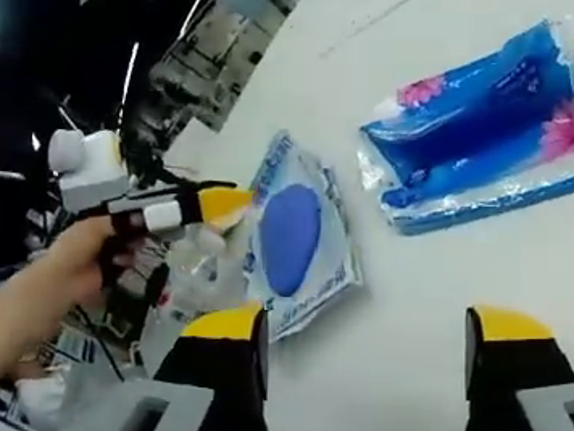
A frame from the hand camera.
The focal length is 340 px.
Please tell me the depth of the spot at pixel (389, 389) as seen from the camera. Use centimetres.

About 15.0 centimetres from the camera.

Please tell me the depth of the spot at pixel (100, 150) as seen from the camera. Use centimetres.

About 27.9 centimetres from the camera.

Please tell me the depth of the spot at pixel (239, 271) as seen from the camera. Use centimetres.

About 36.7 centimetres from the camera.

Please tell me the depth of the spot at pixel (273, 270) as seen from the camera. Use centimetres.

About 28.0 centimetres from the camera.

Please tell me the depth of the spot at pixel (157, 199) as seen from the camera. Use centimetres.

About 29.9 centimetres from the camera.

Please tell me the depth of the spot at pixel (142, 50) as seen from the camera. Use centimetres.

About 462.2 centimetres from the camera.

